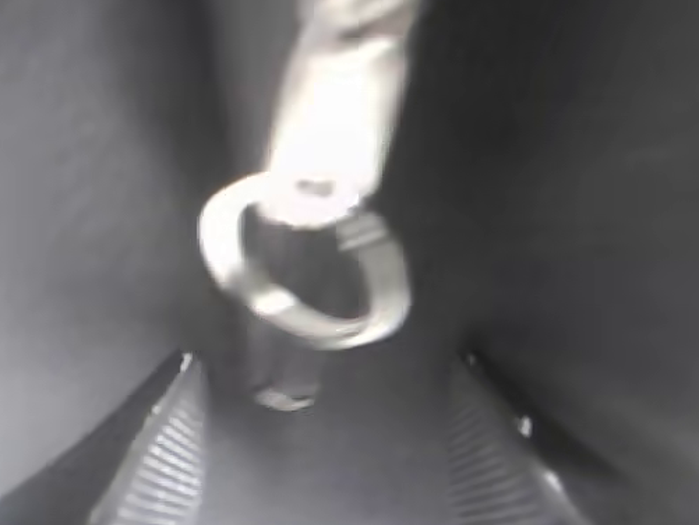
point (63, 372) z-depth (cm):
13.3
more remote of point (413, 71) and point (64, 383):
point (64, 383)
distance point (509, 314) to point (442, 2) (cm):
5.1
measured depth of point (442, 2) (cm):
9.4
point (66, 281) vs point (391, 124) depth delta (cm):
2.2
